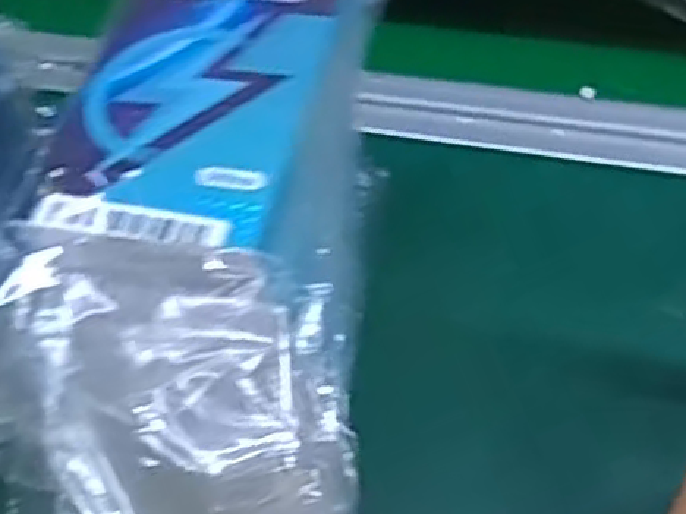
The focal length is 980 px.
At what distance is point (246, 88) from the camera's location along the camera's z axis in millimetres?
317

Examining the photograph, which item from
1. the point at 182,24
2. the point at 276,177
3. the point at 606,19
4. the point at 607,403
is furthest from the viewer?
the point at 606,19

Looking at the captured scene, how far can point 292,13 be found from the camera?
0.331 metres

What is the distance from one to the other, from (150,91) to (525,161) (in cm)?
23.1

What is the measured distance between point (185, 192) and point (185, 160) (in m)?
0.012

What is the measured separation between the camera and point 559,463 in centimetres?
39.4

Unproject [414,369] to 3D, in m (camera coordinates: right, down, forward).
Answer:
(0.029, 0.047, 0.409)

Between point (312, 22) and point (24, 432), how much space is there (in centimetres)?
16.2

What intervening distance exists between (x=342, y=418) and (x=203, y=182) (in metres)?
0.108

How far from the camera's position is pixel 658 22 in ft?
1.699

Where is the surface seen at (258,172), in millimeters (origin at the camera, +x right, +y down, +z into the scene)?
(-25, -26, 293)

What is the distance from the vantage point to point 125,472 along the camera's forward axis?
0.306 metres

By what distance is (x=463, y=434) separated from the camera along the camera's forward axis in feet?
1.322

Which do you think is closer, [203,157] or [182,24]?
[203,157]

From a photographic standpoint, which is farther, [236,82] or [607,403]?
[607,403]

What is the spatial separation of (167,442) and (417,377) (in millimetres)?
149

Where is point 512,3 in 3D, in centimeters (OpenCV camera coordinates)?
(9.5, -14.2, 54.6)

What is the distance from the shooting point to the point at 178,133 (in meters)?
0.304

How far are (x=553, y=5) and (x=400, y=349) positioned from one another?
0.239 meters

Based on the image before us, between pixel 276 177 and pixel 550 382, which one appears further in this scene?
pixel 550 382

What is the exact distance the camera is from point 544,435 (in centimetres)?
39.7

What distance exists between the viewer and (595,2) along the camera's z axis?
0.531m

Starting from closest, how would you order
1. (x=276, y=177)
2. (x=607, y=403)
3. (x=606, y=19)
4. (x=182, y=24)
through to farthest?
(x=276, y=177), (x=182, y=24), (x=607, y=403), (x=606, y=19)
